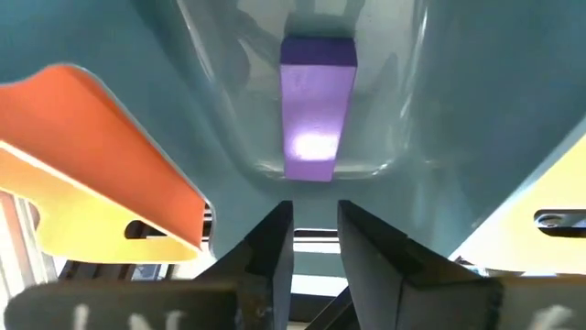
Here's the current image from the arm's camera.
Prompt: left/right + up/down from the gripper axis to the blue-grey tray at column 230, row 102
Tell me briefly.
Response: Move 3.7 cm left and 3.5 cm up.

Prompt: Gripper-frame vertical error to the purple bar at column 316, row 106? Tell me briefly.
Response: Shift 3.7 cm up.

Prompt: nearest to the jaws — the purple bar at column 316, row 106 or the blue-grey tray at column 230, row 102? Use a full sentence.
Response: For the purple bar at column 316, row 106 versus the blue-grey tray at column 230, row 102, the item nearer the tool tip is the purple bar.

